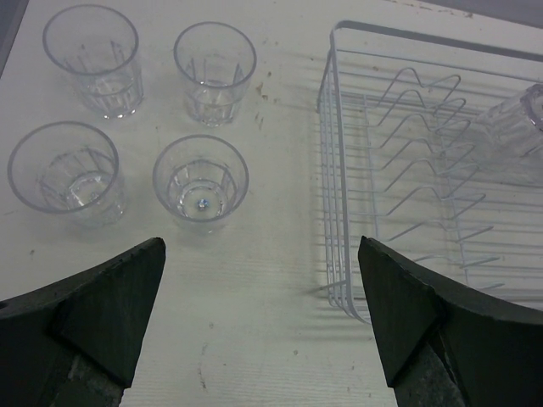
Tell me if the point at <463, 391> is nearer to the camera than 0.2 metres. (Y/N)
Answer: Y
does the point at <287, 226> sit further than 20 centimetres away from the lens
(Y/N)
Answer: Y
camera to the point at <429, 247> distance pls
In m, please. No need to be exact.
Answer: Approximately 0.41 metres
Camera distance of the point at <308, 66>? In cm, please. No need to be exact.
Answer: Approximately 46 centimetres
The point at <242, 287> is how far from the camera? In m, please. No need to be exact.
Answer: Approximately 0.35 metres
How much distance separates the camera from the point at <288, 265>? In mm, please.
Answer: Approximately 371 millimetres
